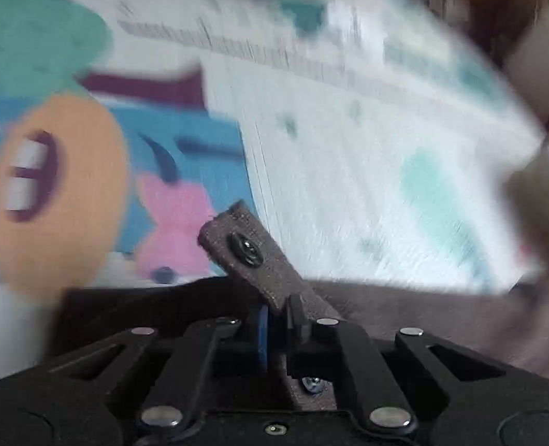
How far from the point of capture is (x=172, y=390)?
0.067 meters

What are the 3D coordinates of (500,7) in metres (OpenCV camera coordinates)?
(1.108, -1.051, 1.421)

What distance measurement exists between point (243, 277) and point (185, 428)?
78 millimetres

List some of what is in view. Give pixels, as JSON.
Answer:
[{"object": "cartoon mat", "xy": [327, 150]}, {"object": "grey cardigan", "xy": [456, 316]}]

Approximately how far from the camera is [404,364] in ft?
0.281

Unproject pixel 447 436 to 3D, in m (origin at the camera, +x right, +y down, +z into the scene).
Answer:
(0.028, 0.035, 0.052)

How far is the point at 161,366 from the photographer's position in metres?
0.088

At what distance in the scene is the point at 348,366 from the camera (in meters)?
0.080

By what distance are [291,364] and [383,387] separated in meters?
0.037

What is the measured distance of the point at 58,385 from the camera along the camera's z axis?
0.203ft

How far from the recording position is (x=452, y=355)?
0.083 metres

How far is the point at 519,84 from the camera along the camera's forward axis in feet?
3.780

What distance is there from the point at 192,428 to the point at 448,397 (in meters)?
0.047

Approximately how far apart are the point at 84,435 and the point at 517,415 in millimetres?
74

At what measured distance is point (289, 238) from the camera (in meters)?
0.280
